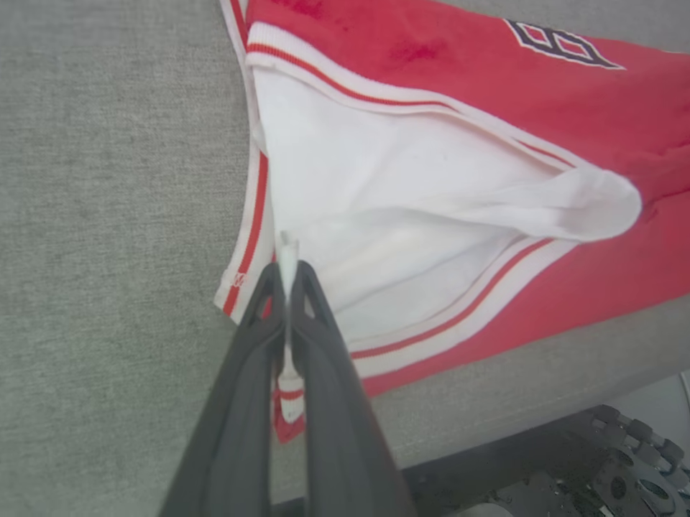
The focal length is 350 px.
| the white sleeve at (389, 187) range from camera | 15 cm |
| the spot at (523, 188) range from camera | 17 cm |
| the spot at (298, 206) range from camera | 13 cm |
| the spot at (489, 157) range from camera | 17 cm |
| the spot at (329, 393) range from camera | 7 cm |
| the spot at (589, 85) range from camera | 20 cm |
